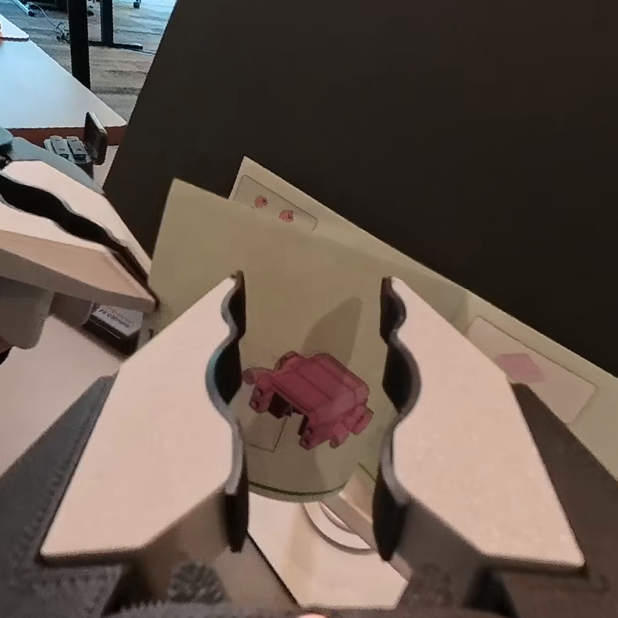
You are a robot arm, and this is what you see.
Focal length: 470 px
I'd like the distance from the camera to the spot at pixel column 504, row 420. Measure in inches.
3.2 in.
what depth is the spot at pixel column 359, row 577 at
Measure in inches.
12.7 in.
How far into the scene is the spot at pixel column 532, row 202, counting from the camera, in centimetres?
18.6 cm.
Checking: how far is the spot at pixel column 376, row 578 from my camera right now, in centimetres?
32.5 cm.
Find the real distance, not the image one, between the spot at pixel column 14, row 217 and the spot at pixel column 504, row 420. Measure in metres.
0.173 m.
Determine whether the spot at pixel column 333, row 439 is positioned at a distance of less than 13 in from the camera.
Yes.
